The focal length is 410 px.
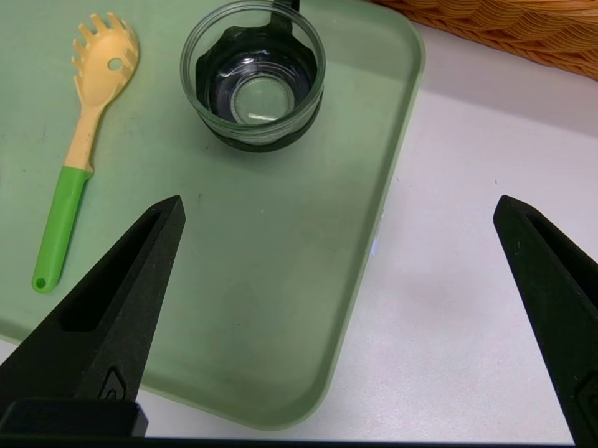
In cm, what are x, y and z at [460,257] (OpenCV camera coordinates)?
(9.9, 2.0, 24.7)

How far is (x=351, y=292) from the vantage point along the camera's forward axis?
0.24 meters

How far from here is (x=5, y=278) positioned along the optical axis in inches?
9.71

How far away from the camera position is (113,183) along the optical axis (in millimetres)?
255

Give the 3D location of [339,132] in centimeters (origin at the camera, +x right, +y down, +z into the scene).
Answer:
(2.6, -5.8, 25.8)

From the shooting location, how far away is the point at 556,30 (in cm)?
21.9

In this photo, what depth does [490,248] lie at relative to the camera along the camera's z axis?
247mm

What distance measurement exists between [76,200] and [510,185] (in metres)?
0.27

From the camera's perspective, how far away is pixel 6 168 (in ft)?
0.85

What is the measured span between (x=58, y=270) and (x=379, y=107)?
0.723 ft

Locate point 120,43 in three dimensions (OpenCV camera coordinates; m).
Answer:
(-0.115, -0.117, 0.261)

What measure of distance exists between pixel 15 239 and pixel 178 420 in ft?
0.49

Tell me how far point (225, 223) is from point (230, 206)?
0.036ft

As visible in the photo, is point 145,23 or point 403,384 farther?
point 145,23

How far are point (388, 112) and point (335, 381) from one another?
171 mm

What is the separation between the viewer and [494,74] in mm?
265

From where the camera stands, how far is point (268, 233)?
0.25 meters

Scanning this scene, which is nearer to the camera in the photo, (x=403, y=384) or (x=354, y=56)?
(x=403, y=384)

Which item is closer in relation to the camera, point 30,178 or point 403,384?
point 403,384

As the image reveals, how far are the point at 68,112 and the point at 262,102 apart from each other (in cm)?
12.7

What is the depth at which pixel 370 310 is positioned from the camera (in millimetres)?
242
